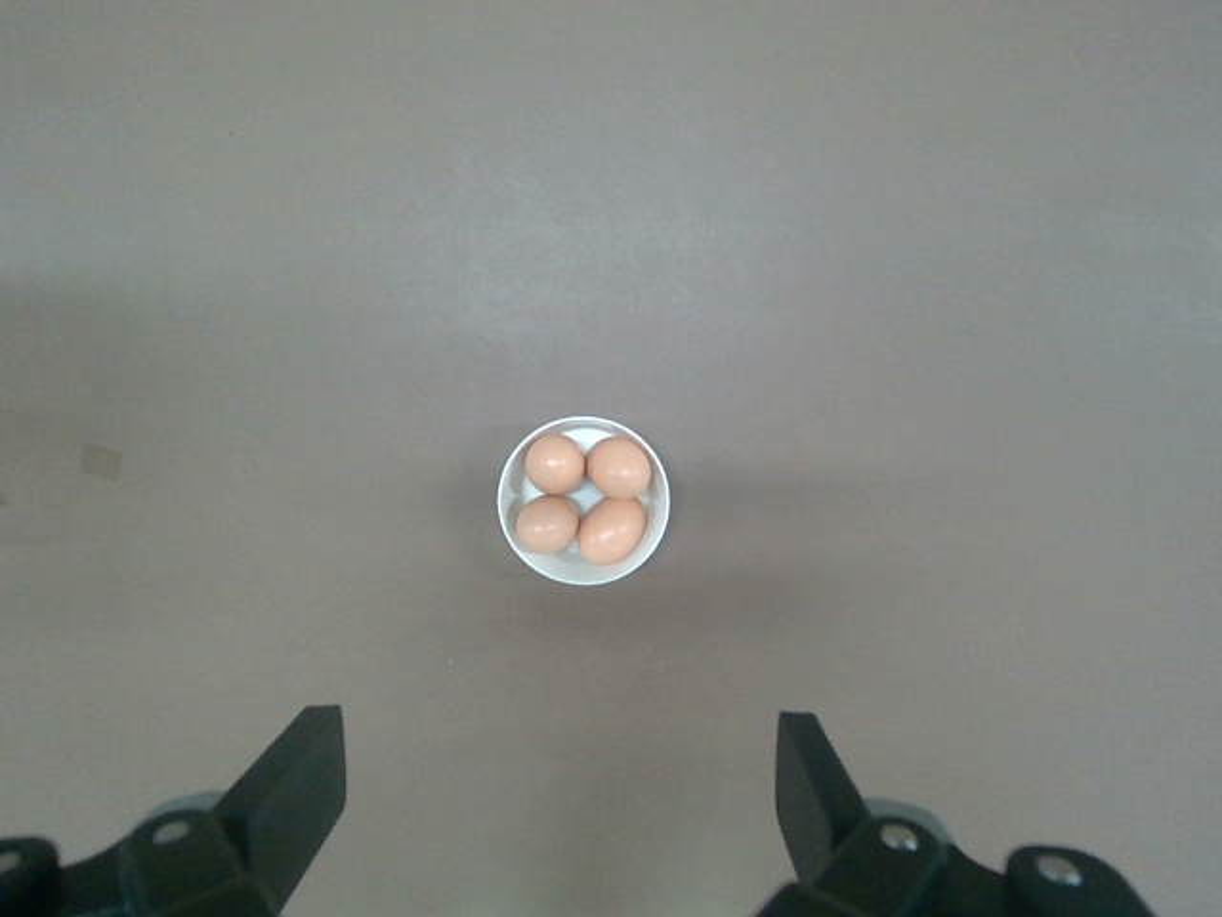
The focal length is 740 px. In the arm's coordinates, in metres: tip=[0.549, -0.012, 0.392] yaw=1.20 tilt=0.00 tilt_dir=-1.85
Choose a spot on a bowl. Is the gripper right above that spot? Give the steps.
Bowl: at (583, 501)
Going straight down, the gripper lands at: (597, 488)
Gap right in the picture ≈ -0.011 m
Gap up in the picture ≈ -0.013 m
Picture right, in the arm's axes = (cos(yaw), sin(yaw)) = (cos(1.20), sin(1.20)) = (0.362, 0.932)
Picture up, in the arm's axes = (-sin(yaw), cos(yaw)) = (-0.932, 0.362)
Move = gap right × picture right + gap up × picture up = -0.011 × (0.362, 0.932) + (-0.013) × (-0.932, 0.362) = (0.008, -0.015) m
Goal = tip + move = (0.549, -0.012) + (0.008, -0.015) = (0.557, -0.027) m
Distance to move = √(0.008² + (-0.015)²) = 0.017 m
Lined up (within 0.02 m)? 0.017 < 0.02, so yes
